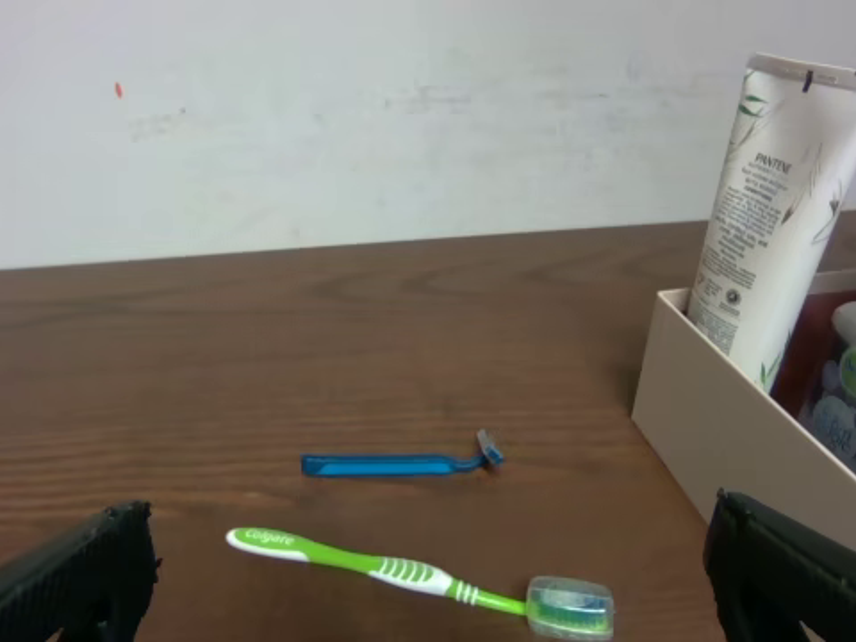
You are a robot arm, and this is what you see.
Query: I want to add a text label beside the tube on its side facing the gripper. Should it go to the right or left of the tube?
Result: Left.
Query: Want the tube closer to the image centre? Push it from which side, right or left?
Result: Right.
